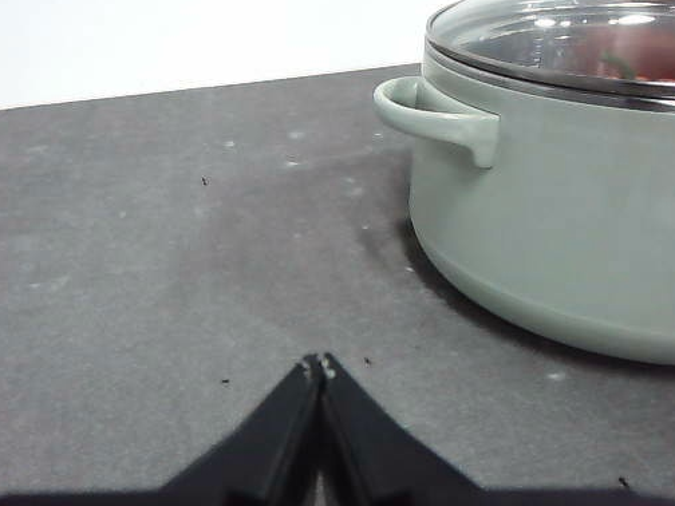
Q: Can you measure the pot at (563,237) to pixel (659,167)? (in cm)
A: 4.8 cm.
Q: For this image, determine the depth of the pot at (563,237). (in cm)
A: 26.7 cm.
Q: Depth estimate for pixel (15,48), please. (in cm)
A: 67.2 cm.
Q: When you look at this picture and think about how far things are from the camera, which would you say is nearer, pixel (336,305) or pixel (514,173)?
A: Pixel (514,173).
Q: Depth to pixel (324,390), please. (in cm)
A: 11.1 cm.
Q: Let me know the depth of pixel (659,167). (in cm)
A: 23.6 cm.
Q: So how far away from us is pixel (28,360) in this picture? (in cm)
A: 32.1 cm.
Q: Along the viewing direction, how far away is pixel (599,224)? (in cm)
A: 25.6 cm.
